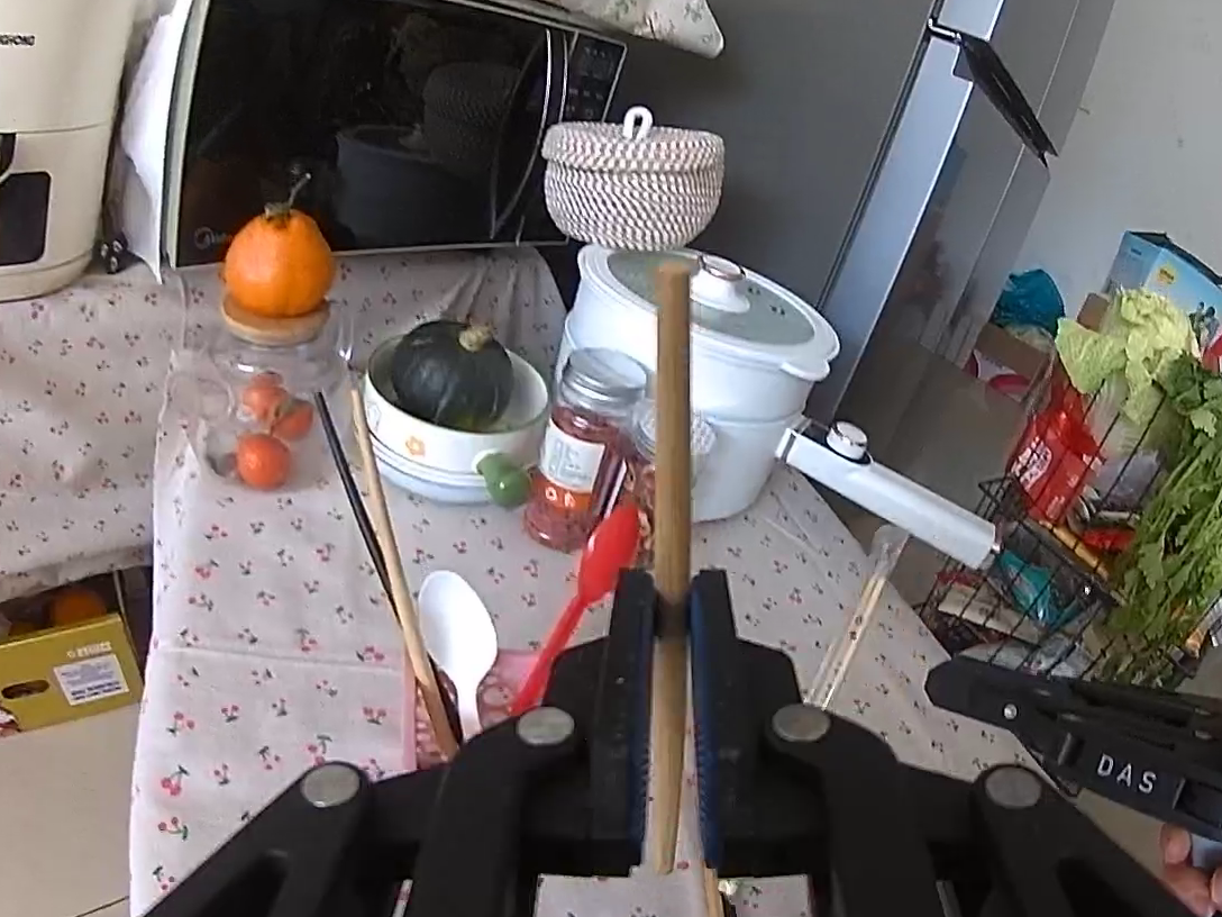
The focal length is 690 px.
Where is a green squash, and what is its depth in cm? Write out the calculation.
Pixel: (447, 375)
Edges: (391, 362), (513, 386)
Size in pixels = √((513 − 391)² + (386 − 362)²) = 124 px
Real size ≈ 9.6 cm
Depth = focal length × real size / size in pixels = 690 × 9.6 / 124 = 53.4 cm
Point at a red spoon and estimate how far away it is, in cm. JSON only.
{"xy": [609, 548], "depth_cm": 28.1}
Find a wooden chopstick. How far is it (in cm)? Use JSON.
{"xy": [372, 472], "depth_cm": 26.1}
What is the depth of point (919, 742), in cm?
44.4
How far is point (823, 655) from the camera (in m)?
0.503
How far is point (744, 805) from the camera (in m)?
0.069
